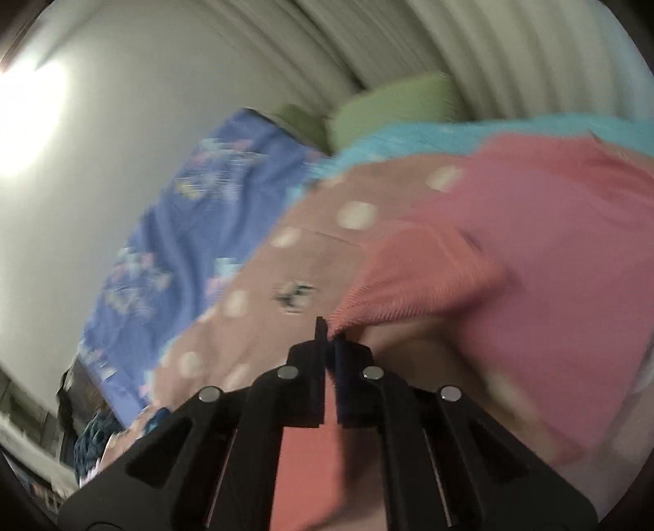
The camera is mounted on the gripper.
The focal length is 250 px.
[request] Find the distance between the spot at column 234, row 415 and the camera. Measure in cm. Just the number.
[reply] 6.4
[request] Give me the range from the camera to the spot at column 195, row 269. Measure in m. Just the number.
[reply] 0.858
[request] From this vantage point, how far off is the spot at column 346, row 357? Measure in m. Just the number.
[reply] 0.089
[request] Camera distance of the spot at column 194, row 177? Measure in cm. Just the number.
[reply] 88.6
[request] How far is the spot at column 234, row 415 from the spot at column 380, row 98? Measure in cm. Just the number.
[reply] 81.2
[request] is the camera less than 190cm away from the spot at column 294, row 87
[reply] yes
